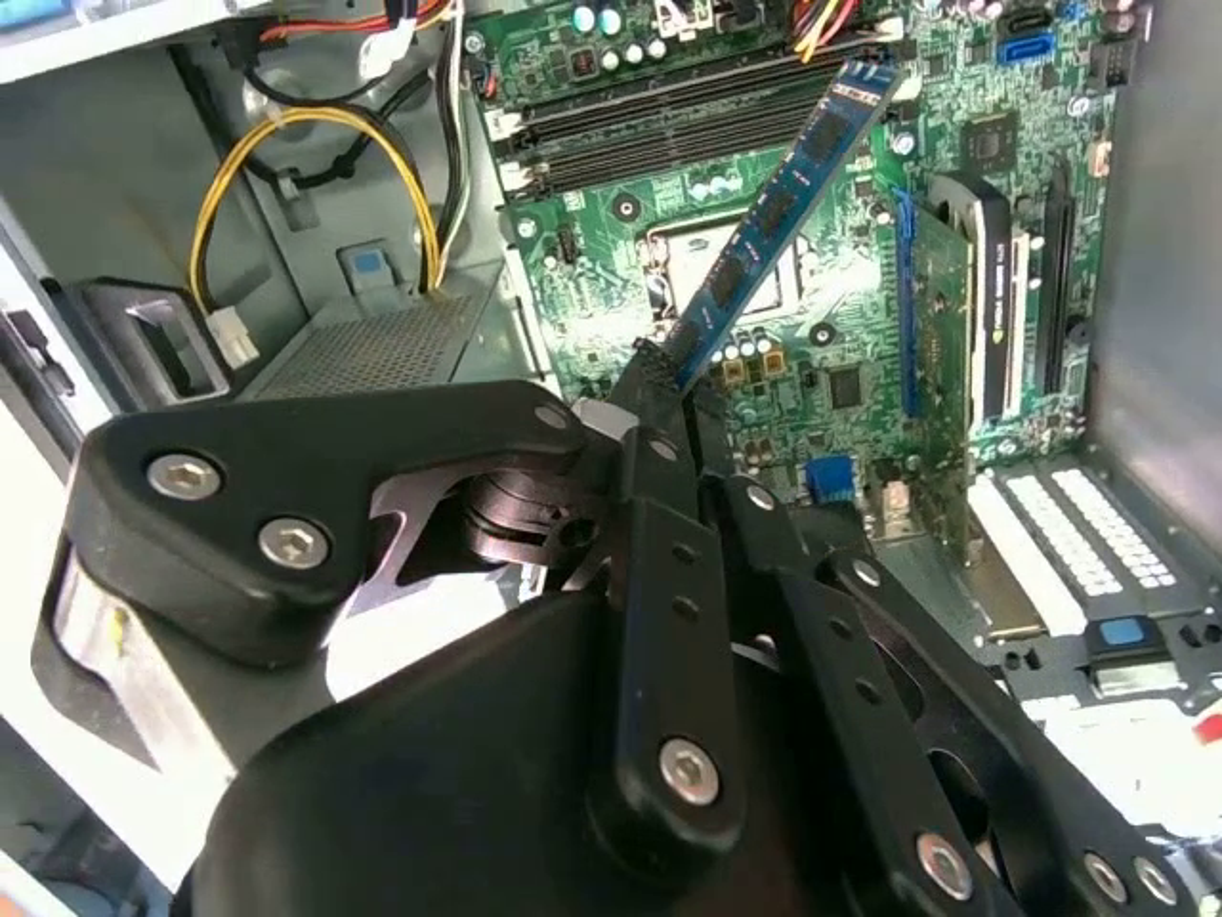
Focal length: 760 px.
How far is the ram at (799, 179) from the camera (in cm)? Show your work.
Real size ≈ 6.8 cm
Edges: (674, 363), (878, 65)
Size in the image = sqrt((878 - 674)^2 + (363 - 65)^2) = 361 px
Depth = focal length * real size / size in the image = 760 * 6.8 / 361 = 14.3 cm
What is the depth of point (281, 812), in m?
0.052
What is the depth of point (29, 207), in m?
0.195
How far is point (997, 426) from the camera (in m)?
0.366
